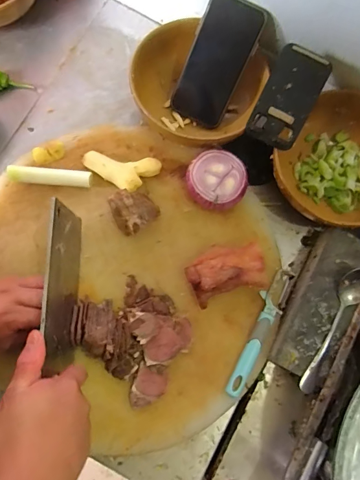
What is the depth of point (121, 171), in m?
0.478
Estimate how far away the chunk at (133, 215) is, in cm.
47.4
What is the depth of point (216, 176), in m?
0.471
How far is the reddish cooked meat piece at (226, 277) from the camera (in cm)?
46.8
